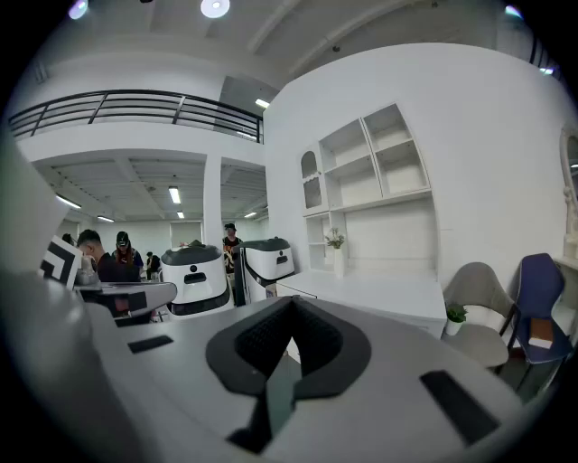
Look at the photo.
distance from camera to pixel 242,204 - 535 centimetres
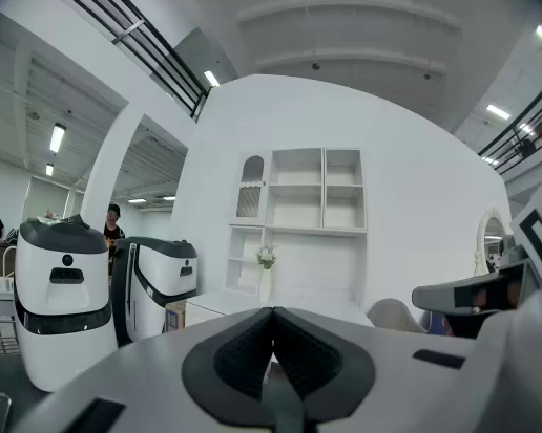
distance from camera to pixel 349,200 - 123 centimetres
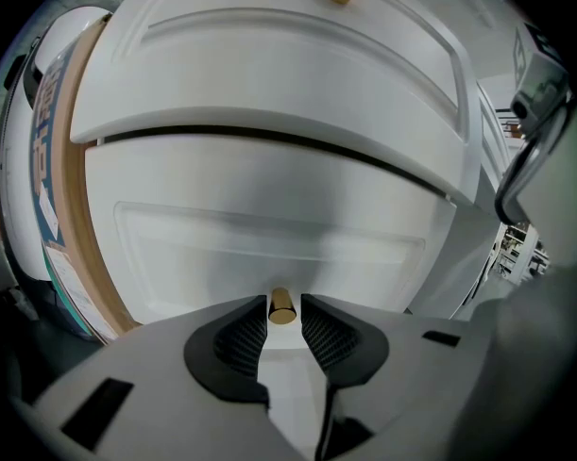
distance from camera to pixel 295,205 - 9 centimetres
